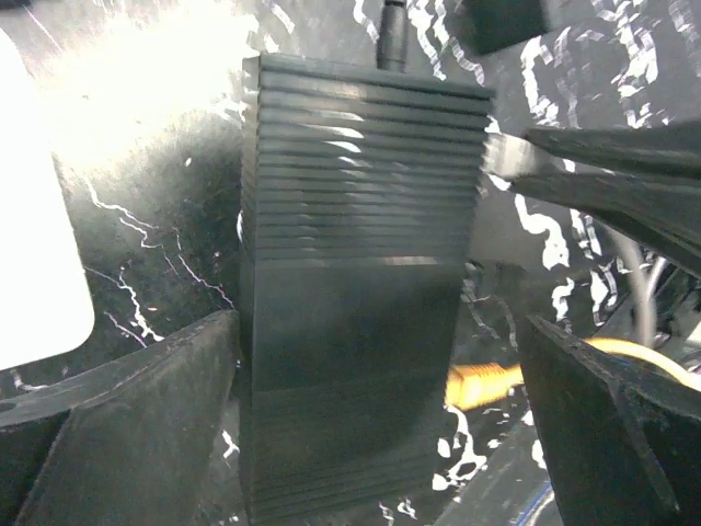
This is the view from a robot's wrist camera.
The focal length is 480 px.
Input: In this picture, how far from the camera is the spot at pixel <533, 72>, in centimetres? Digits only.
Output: 27.8
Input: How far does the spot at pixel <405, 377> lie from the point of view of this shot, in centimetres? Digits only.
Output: 14.5
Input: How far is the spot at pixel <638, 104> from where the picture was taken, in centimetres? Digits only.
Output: 33.1
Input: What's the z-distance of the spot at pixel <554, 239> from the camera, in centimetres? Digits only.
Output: 30.4
